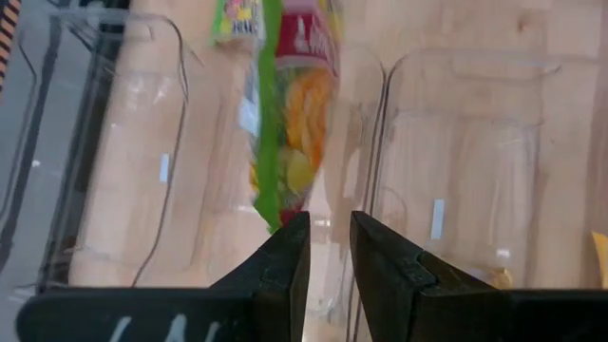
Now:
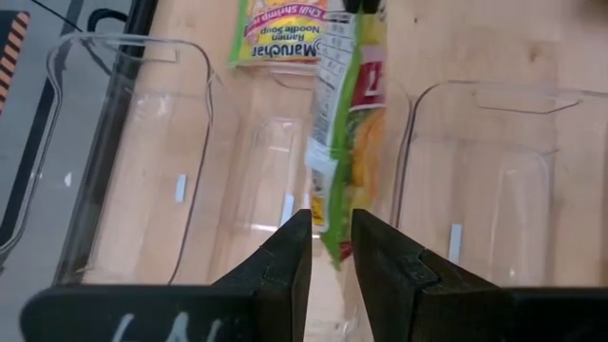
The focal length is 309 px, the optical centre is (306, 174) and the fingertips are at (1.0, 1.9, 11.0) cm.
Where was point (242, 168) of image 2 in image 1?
[224, 147]
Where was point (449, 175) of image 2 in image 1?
[432, 150]
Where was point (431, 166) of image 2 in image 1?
[413, 142]
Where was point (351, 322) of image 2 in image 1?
[333, 299]
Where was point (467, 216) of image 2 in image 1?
[450, 191]
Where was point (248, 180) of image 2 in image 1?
[230, 159]
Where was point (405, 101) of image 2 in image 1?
[379, 71]
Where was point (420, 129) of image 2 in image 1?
[401, 104]
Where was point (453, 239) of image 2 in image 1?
[436, 215]
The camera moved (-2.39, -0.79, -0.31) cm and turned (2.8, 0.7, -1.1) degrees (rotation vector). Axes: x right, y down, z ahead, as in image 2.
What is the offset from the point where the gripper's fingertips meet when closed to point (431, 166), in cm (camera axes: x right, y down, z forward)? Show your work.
In image 1: (413, 142)
Lens distortion: small
Without the rotation = (413, 142) rotated by (-2.8, -0.7, 1.1) degrees = (409, 159)
Disparity in x = 409 - 431 = -22 px
Pixels from centre = 409 - 306 = 103 px
Depth = (focal length × move right - pixels from centre × move ahead) / disparity = (309 × (-2.39) - 103 × (-0.31)) / (-22) = (-738.51 - (-31.93)) / (-22) = -706.58 / (-22) = 32.1 cm
Right of the camera = (x - centre x) × depth / focal length = (431 - 306) × 32.1 / 309 = 13.0 cm
Down from the camera = (y - centre y) × depth / focal length = (166 - 174) × 32.1 / 309 = -0.8 cm
From the fingertips = (right, down, depth) - fingertips = (13.0, -0.8, 32.1) - (1.0, 1.9, 11.0) = (12.0, -2.7, 21.1) cm
If I closed now, would that point be between the fingertips? no
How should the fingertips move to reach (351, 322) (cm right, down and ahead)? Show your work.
In image 1: (333, 299)
Lens distortion: small
Without the rotation = (333, 299) rotated by (-2.8, -0.7, 1.1) degrees = (327, 317)
Disparity in x = 327 - 351 = -24 px
Pixels from centre = 327 - 306 = 21 px
Depth = (focal length × move right - pixels from centre × move ahead) / disparity = (309 × (-2.39) - 21 × (-0.31)) / (-24) = (-738.51 - (-6.51)) / (-24) = -732 / (-24) = 30.5 cm
Right of the camera ≈ 4.4 cm
Down from the camera ≈ 14.8 cm
From the fingertips = (right, down, depth) - fingertips = (4.4, 14.8, 30.5) - (1.0, 1.9, 11.0) = (3.4, 12.9, 19.5) cm
If I closed now, would that point be between the fingertips? no
